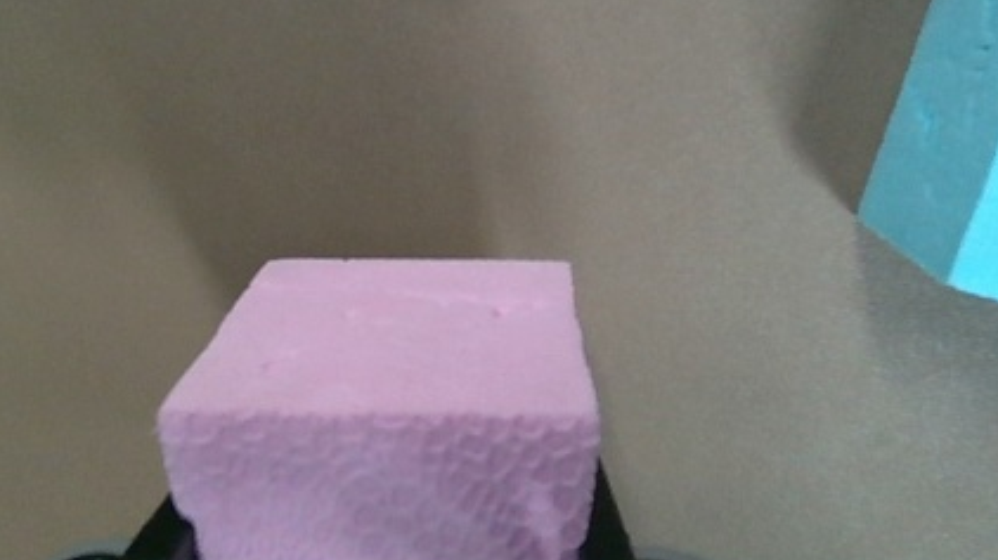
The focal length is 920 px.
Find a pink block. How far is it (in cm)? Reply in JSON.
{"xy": [379, 435], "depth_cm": 12.1}
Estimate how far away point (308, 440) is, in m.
0.122
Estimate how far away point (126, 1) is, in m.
0.234
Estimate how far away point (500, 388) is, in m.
0.127
